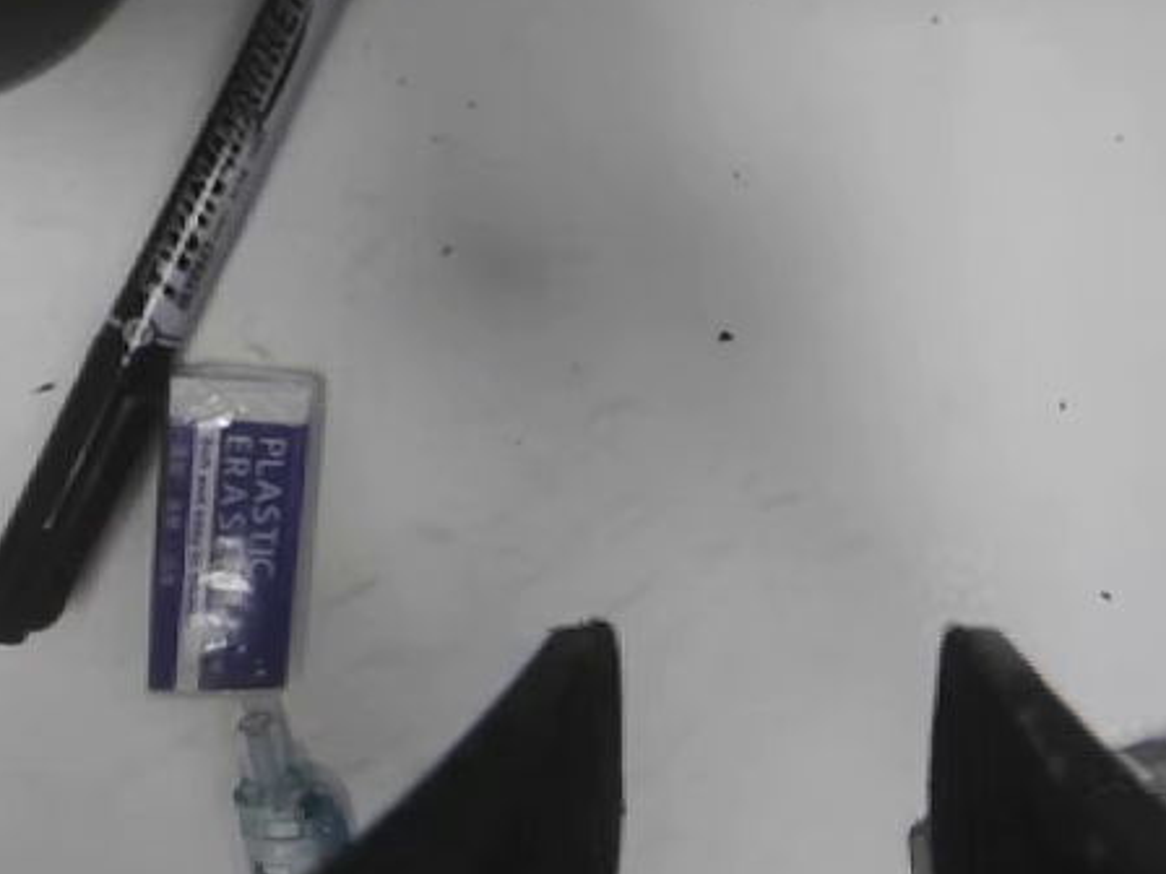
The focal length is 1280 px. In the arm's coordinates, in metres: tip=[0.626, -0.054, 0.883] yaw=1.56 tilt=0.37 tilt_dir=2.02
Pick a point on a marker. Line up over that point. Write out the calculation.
Marker: pixel (217, 214)
Going straight down, the gripper lands at: (561, 455)
Gap right in the image: about -0.051 m
Gap up in the image: about 0.042 m
Image right, in the arm's axes = (cos(yaw), sin(yaw)) = (cos(1.56), sin(1.56)) = (0.011, 1.000)
Image up, in the arm's axes = (-sin(yaw), cos(yaw)) = (-1.000, 0.011)
Move = gap right * image right + gap up * image up = -0.051 * (0.011, 1.000) + 0.042 * (-1.000, 0.011) = (-0.043, -0.051) m
Target = tip + move = (0.626, -0.054) + (-0.043, -0.051) = (0.583, -0.105) m
Length of the move = sqrt((-0.043)^2 + (-0.051)^2) = 0.067 m
Lined up before moving (within 0.02 m)? 0.067 >= 0.02, so no
